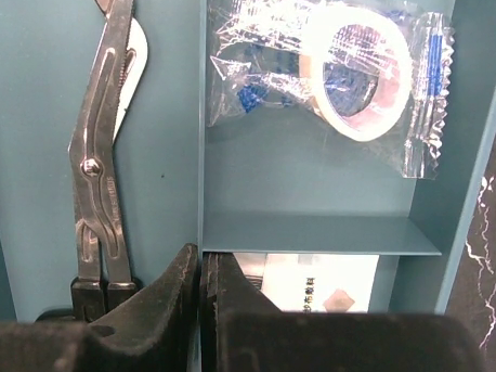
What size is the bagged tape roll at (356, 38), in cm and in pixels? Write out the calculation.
Physical size ≈ 3.2 cm
Edges: (349, 137), (361, 7)
Size in the image = √((361 − 349)² + (137 − 7)²) = 131 px
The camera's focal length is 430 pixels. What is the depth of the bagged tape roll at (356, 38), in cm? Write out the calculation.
Depth = focal length × physical size / size in the image = 430 × 3.2 / 131 = 10.5 cm
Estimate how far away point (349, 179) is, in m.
0.137
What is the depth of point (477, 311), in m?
0.342
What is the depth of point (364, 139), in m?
0.116
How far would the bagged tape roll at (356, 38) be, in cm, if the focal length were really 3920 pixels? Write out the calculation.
Depth = focal length × physical size / size in the image = 3920 × 3.2 / 131 = 95.8 cm
